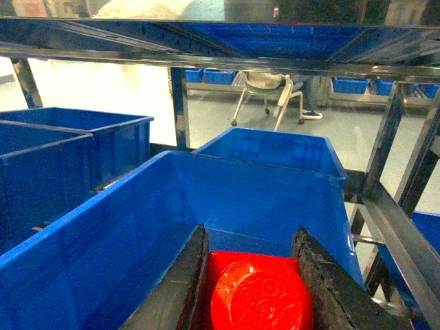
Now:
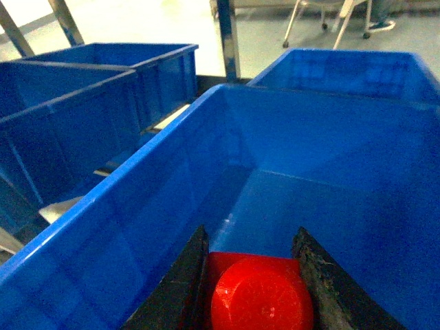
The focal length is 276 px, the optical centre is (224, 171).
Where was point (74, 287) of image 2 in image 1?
[10, 321]
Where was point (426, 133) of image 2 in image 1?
[326, 195]
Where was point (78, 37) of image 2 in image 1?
[37, 100]
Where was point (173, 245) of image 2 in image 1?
[112, 294]
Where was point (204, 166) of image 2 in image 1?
[149, 219]
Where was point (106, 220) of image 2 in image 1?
[53, 256]
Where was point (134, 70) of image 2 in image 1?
[91, 134]
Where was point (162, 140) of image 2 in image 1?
[112, 192]
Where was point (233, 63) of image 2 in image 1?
[183, 135]
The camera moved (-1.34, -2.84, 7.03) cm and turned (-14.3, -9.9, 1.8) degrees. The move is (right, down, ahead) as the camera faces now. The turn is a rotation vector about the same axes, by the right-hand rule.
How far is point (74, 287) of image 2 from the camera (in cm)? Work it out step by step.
In image 1: (10, 321)
Lens distortion: small
Without the rotation = (10, 321) rotated by (14.3, 9.9, -1.8) degrees = (95, 235)
Shift in y = 235 - 287 = -52 px
Pixels from centre = 235 - 171 = 64 px
Depth = (focal length * move down - pixels from centre * move ahead) / shift = (276 * (-2.84) - 64 * 7.03) / (-52) = (-783.84 - 449.92) / (-52) = -1233.76 / (-52) = 23.7 cm
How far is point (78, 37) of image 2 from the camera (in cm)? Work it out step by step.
In image 1: (37, 100)
Lens distortion: small
Without the rotation = (37, 100) rotated by (14.3, 9.9, -1.8) degrees = (83, 37)
Shift in x = 83 - 78 = 5 px, too small to triangulate
Estimated depth ≈ 102.9 cm
